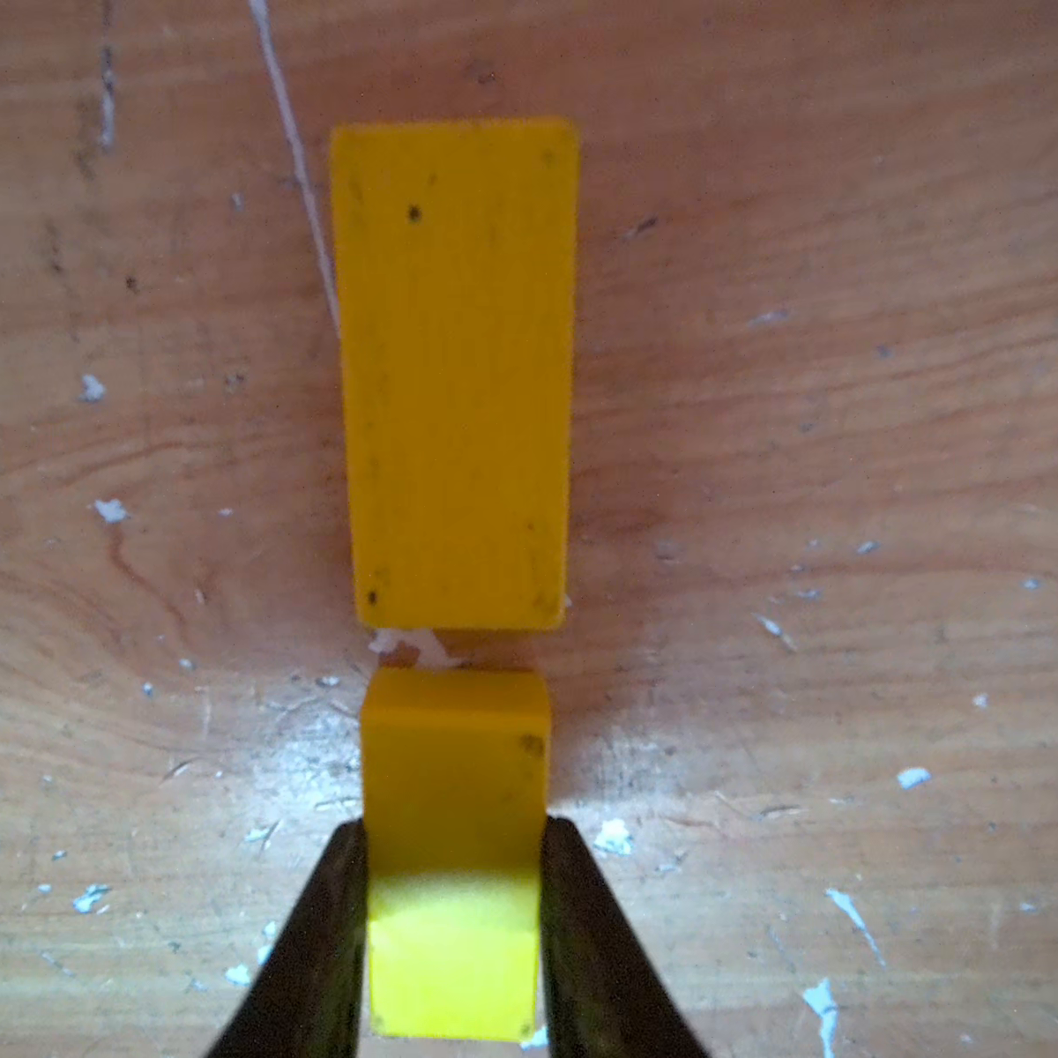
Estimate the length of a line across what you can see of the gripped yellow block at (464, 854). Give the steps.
Physical span ≈ 2.5 cm
Opposite edges: (366, 852), (538, 856)
Apparent span = √((538 - 366)² + (856 - 852)²) = 172 px
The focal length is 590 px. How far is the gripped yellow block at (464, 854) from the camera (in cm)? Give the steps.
Depth = focal length × physical span / apparent span = 590 × 2.5 / 172 = 8.6 cm
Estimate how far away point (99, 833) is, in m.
0.114
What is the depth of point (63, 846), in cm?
11.5
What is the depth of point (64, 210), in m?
0.087
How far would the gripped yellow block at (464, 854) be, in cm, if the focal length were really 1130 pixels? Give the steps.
Depth = focal length × physical span / apparent span = 1130 × 2.5 / 172 = 16.4 cm
